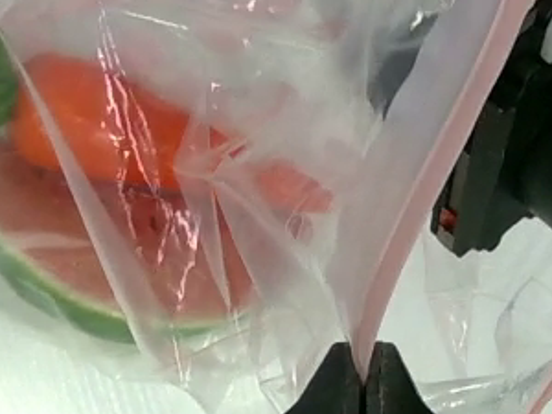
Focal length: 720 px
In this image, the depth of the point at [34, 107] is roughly 29 cm.
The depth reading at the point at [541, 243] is 42 cm.
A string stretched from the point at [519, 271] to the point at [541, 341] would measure 5 cm.
